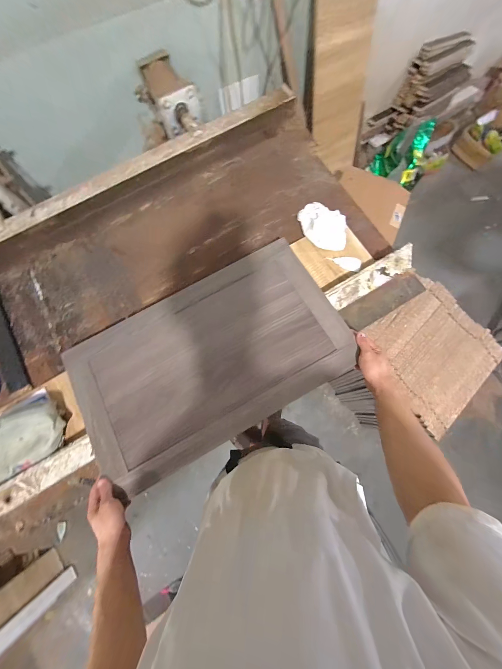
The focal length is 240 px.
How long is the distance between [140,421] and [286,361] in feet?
1.19

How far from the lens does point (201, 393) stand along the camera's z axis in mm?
557

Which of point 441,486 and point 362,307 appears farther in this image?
point 362,307

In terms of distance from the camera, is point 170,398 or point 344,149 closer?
point 170,398

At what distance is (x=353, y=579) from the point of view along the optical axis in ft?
0.68

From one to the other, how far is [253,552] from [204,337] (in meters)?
0.43

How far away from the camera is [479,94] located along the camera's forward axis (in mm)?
1593

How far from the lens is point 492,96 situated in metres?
1.55

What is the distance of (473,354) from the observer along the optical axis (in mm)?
793

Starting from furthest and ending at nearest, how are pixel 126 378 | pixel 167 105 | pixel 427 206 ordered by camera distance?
1. pixel 427 206
2. pixel 167 105
3. pixel 126 378

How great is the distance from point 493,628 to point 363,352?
16.23 inches

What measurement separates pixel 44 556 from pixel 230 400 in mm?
1398

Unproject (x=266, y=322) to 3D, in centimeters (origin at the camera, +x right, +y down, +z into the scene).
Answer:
(3.9, -2.9, 60.2)

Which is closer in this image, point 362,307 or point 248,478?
point 248,478

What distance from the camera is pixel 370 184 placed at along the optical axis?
119.3 centimetres

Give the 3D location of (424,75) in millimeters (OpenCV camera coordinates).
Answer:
(883, -1320, 1226)

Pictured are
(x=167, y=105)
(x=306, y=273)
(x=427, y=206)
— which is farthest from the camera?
(x=427, y=206)

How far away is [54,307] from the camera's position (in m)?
0.69

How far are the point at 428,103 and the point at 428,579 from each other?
2023mm

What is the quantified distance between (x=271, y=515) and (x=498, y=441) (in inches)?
72.08

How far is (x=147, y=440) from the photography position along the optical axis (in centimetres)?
53.5

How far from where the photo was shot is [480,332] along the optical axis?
0.80 meters

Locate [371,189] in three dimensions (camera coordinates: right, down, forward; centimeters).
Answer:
(59.7, -71.8, 119.0)
